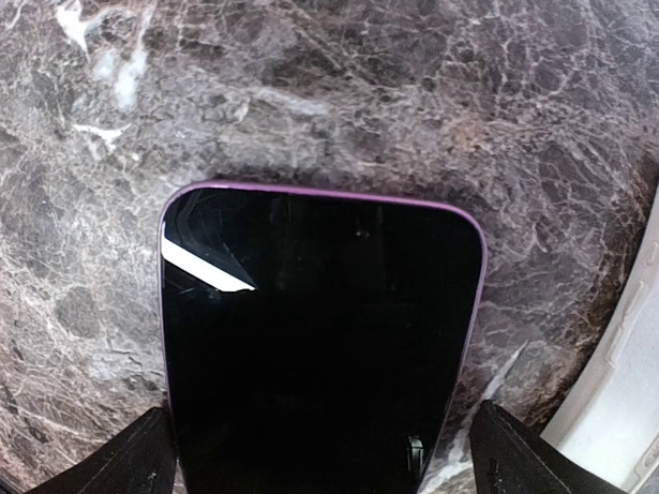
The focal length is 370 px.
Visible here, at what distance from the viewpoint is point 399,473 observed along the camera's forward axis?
0.317 ft

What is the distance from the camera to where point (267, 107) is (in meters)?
0.077

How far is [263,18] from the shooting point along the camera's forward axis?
0.072 meters

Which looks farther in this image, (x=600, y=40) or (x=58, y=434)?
(x=58, y=434)

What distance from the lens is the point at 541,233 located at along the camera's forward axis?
8.4 cm

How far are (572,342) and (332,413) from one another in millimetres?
73

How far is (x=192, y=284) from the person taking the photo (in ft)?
0.263

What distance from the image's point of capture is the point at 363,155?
79 millimetres

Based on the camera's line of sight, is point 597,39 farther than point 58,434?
No

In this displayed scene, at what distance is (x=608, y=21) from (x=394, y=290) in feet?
0.329

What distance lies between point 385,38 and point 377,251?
0.049m

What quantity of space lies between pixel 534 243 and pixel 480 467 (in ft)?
0.222

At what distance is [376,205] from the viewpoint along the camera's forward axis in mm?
78

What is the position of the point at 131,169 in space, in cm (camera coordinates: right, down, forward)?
(-4.8, -1.9, 7.9)

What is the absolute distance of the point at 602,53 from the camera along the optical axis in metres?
0.073

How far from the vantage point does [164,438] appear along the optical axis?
0.088m

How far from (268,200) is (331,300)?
26 millimetres

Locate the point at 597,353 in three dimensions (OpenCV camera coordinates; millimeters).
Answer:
(81, 32, 88)

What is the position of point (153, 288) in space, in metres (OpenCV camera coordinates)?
(-0.044, 0.011, 0.085)

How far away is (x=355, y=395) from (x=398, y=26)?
3.56 inches

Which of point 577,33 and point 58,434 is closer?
point 577,33
